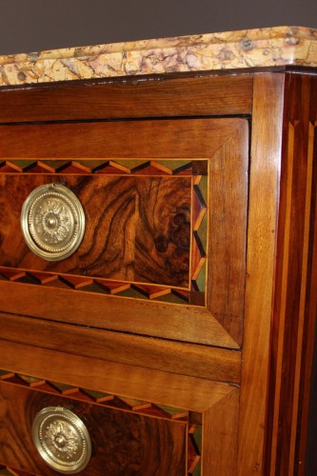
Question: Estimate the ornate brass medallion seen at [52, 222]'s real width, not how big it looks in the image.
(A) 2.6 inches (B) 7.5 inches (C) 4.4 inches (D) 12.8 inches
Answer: (A) 2.6 inches

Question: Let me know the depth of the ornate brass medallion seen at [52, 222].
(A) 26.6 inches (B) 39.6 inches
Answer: (A) 26.6 inches

